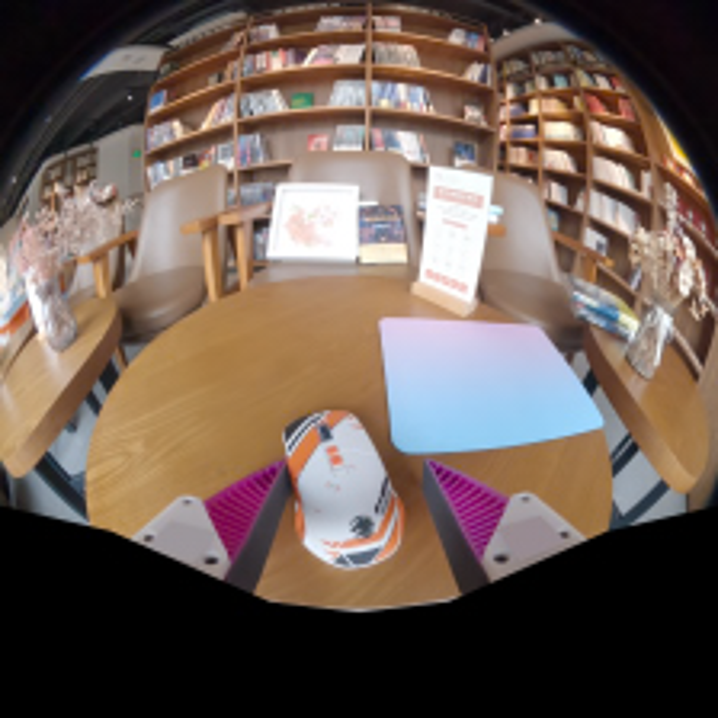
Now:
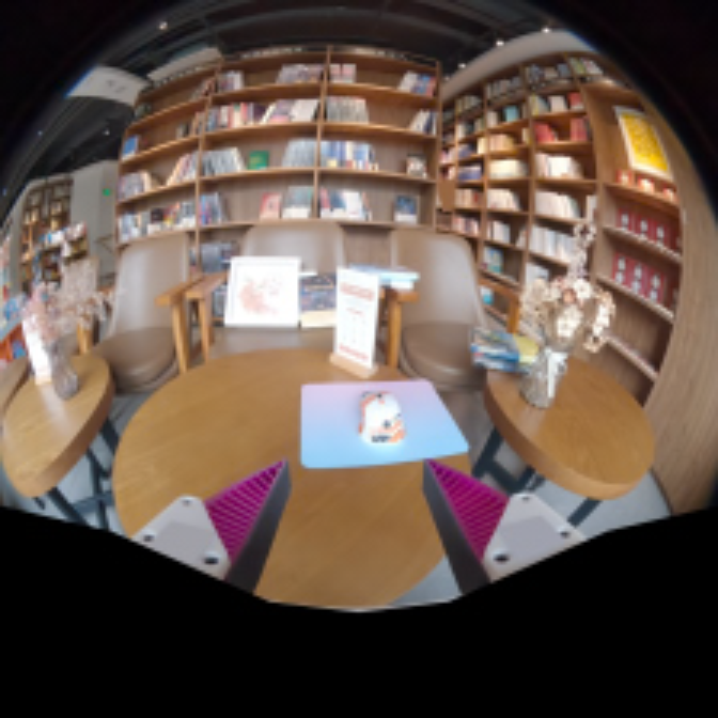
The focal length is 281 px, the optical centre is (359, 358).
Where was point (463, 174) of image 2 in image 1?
[516, 132]
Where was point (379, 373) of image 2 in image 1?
[478, 312]
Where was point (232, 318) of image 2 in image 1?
[276, 251]
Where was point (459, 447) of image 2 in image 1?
[593, 418]
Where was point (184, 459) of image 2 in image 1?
[192, 430]
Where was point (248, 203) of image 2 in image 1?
[292, 144]
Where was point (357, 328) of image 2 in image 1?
[455, 247]
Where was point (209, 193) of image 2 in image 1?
[249, 135]
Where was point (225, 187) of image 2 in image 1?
[267, 128]
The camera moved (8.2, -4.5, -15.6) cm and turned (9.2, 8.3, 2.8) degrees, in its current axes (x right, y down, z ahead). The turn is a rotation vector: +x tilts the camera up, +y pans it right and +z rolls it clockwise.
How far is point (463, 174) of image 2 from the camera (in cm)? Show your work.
Same point in image 1: (516, 132)
Lens distortion: too large to triangulate
Estimated depth ≈ 277.0 cm
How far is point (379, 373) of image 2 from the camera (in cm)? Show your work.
Same point in image 1: (478, 312)
Lens distortion: too large to triangulate
Estimated depth ≈ 60.0 cm
